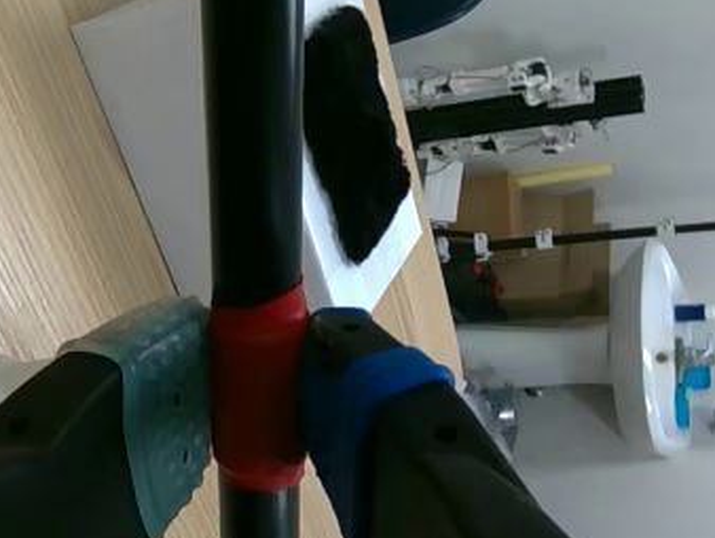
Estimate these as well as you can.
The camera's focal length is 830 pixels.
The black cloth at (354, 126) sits 36.0 centimeters from the camera.
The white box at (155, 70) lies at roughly 32.3 centimeters from the camera.
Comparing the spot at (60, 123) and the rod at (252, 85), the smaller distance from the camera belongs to the rod at (252, 85).
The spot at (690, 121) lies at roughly 215.8 centimeters from the camera.
